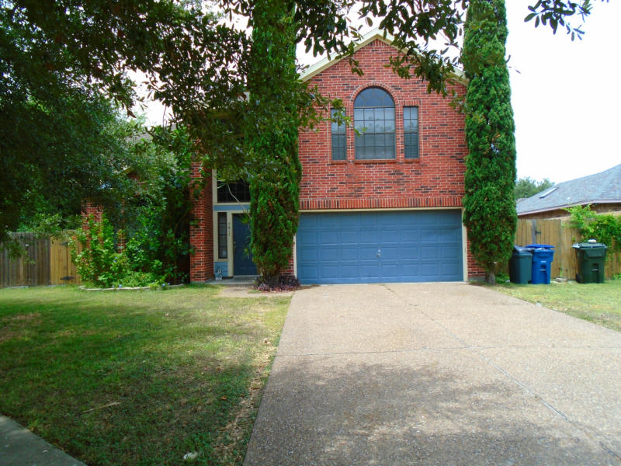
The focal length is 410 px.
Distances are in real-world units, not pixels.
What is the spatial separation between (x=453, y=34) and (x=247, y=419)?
3.75m

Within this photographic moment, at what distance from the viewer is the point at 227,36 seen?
444 centimetres

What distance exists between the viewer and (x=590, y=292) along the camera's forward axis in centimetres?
972

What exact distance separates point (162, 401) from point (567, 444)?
10.3ft

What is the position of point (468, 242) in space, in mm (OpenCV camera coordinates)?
(4441, 273, 11625)

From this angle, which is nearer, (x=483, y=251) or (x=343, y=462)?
(x=343, y=462)

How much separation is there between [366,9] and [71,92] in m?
4.16

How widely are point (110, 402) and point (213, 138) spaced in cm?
278

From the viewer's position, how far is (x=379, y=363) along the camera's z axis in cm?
465

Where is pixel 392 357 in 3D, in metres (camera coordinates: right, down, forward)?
(0.96, 1.46, 4.85)

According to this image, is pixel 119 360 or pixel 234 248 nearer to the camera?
pixel 119 360

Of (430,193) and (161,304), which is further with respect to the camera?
(430,193)

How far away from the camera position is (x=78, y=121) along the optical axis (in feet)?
17.2

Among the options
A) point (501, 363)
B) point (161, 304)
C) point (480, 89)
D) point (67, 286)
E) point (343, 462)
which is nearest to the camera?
point (343, 462)

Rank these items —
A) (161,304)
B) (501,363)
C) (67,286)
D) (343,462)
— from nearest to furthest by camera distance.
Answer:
(343,462)
(501,363)
(161,304)
(67,286)

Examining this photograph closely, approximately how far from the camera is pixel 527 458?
2.64m

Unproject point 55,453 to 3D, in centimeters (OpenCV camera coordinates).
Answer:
(-167, 145, 271)

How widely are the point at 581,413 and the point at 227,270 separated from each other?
10.9 metres

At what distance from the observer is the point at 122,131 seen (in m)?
8.18

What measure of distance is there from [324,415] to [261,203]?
7721 mm

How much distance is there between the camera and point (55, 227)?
7.15 m

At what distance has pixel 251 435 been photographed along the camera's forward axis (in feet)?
9.87

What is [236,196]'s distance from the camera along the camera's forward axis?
13336 mm
